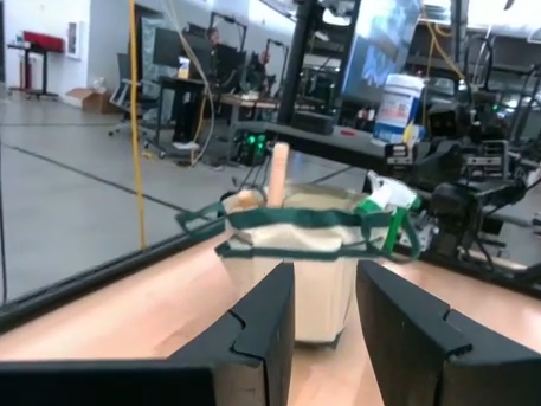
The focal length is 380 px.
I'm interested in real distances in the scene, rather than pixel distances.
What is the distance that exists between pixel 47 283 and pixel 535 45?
5.425 metres

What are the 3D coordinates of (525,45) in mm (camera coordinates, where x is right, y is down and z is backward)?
(3044, -1883, -4425)

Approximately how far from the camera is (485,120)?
1.912ft

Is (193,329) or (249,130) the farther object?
(249,130)

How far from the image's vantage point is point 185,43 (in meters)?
3.874

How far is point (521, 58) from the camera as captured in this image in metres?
4.461

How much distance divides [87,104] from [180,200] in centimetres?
359.3

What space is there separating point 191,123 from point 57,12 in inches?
120.29

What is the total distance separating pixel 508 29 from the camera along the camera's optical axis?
440.5 centimetres

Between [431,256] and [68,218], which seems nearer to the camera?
[431,256]

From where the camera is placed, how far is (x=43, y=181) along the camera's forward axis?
10.133 ft

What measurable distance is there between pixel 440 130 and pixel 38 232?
7.848 feet

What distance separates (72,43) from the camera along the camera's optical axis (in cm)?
587.4

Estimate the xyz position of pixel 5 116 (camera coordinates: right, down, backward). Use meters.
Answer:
(-3.299, -1.075, -4.891)

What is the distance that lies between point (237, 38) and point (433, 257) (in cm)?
519.8

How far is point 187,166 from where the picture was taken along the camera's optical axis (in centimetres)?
438.7

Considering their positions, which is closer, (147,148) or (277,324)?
(277,324)

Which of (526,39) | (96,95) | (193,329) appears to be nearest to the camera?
(193,329)

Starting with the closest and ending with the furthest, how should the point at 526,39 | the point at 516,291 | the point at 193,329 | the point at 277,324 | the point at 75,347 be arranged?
1. the point at 277,324
2. the point at 75,347
3. the point at 193,329
4. the point at 516,291
5. the point at 526,39

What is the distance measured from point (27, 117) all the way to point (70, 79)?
48.24 inches

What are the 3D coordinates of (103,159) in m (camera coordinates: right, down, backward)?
(-1.705, -0.447, -3.996)

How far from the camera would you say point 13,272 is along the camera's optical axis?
1.880 metres

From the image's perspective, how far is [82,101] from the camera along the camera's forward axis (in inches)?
231.01
